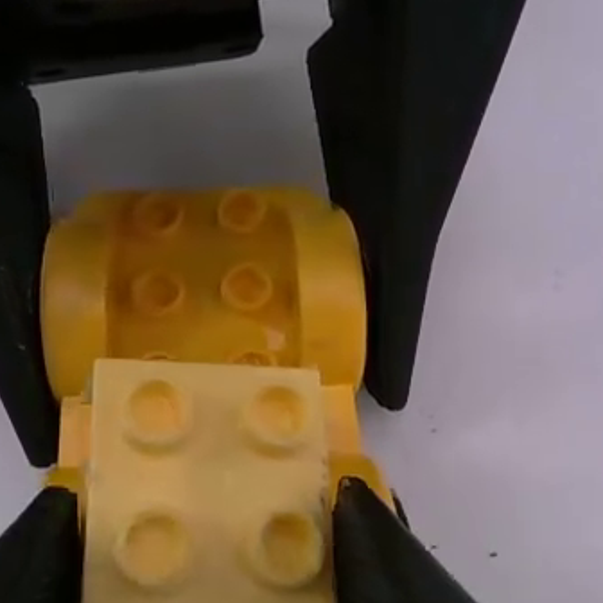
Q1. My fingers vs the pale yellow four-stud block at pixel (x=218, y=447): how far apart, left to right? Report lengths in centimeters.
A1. 0.2 cm to the right

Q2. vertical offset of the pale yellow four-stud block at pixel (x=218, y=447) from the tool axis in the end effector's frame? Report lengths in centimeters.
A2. 1.1 cm up

